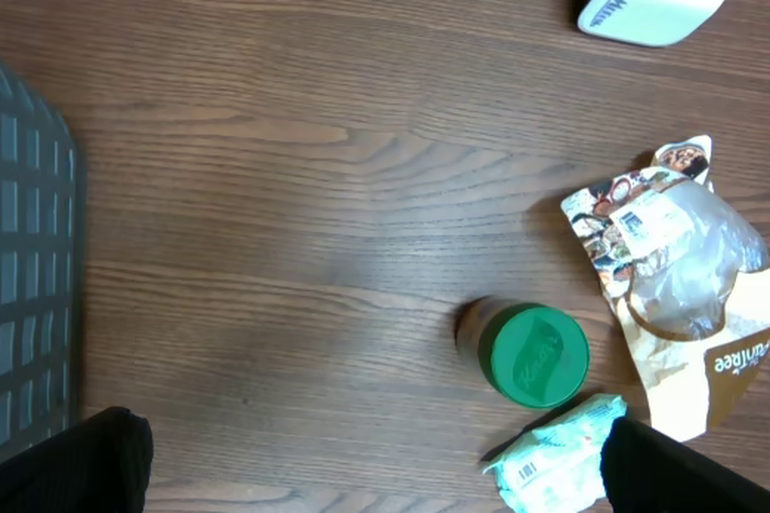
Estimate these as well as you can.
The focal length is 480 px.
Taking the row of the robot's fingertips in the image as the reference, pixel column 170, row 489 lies below it.
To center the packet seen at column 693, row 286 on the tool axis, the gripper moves 24.1 cm right and 9.8 cm down.
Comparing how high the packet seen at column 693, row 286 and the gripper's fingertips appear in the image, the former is higher.
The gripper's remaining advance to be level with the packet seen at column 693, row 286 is 24.5 cm.
